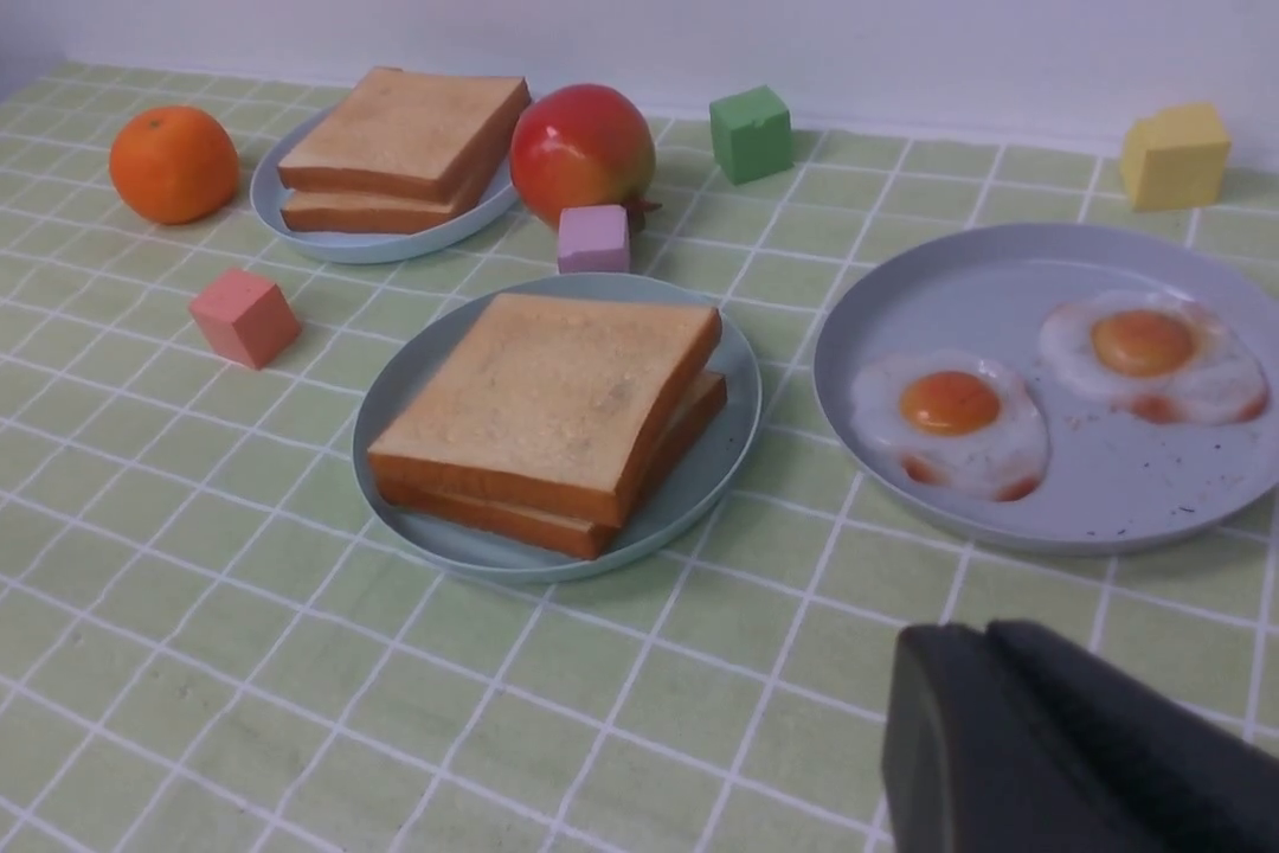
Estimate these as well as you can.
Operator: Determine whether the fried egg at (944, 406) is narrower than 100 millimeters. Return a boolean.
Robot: True
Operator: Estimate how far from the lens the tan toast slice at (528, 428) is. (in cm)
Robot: 43.3 centimeters.
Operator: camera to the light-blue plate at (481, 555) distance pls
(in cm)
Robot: 45.1 centimeters.
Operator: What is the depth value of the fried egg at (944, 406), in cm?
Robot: 44.7 centimeters.
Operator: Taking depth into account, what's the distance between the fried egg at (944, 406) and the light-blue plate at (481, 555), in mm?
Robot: 202 millimeters.
